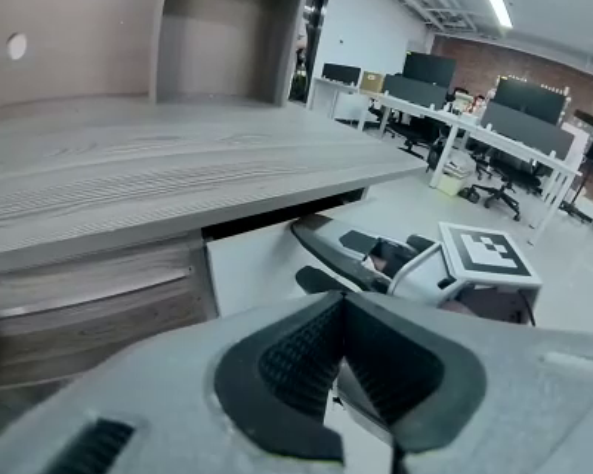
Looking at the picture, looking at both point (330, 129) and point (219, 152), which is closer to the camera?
point (219, 152)

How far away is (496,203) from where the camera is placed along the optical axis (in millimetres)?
1957

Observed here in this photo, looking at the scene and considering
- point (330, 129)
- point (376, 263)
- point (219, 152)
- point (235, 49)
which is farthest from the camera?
point (235, 49)

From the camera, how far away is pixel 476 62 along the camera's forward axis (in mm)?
2650

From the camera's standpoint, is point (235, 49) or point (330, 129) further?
point (235, 49)

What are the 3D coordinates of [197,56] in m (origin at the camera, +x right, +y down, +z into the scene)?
(-0.232, -0.362, 0.368)

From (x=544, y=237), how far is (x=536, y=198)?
1717mm

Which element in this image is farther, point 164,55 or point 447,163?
point 447,163

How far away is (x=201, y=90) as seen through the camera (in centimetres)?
42.4

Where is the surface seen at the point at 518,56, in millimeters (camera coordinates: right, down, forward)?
(4111, -3208, 1954)

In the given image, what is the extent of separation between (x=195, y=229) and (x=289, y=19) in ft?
1.476

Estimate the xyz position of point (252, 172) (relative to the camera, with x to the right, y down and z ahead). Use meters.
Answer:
(-0.036, -0.050, 0.172)

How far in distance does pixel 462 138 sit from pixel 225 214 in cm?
296.3

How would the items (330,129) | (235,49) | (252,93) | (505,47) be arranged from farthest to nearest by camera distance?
(505,47) → (252,93) → (235,49) → (330,129)

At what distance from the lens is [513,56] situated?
2.019 m

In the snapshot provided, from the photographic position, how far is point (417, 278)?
117 mm

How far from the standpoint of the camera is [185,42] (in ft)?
1.101

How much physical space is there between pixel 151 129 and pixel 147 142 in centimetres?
4.6

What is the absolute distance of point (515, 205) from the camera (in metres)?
1.747

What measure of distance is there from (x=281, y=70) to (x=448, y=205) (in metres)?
2.011

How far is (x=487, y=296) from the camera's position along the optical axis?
109 mm

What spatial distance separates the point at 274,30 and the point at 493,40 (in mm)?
5363

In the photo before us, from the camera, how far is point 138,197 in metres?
0.128
